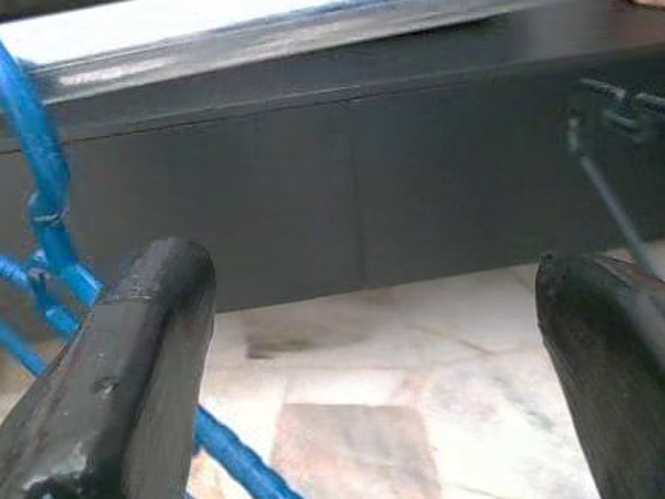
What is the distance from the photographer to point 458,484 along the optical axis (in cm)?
94.2

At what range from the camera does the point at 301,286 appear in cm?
95.2

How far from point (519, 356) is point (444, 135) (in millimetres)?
491

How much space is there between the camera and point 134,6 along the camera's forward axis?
0.150m

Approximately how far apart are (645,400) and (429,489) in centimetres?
93.5

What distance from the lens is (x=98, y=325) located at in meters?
0.070

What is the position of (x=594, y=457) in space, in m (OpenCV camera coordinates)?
(0.036, 0.029, 0.088)

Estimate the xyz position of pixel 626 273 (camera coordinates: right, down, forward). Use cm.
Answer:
(3.9, 0.3, 8.2)

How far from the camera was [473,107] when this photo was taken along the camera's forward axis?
2.657 ft

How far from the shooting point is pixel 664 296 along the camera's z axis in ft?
0.248

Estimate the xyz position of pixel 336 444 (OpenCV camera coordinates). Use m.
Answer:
(0.006, 0.310, 1.003)

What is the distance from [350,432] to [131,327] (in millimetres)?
994

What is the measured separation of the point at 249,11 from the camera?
0.153 metres

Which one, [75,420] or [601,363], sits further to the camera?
[601,363]

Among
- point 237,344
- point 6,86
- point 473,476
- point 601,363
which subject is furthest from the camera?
point 237,344

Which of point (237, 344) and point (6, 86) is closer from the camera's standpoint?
point (6, 86)

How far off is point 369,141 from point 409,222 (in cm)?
14.6

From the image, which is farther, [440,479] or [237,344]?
[237,344]

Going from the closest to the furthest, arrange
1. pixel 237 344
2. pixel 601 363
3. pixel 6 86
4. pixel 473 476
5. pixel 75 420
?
pixel 75 420 < pixel 601 363 < pixel 6 86 < pixel 473 476 < pixel 237 344

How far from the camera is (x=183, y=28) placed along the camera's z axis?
0.498 ft

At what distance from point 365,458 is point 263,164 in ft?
1.601

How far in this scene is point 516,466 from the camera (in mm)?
959
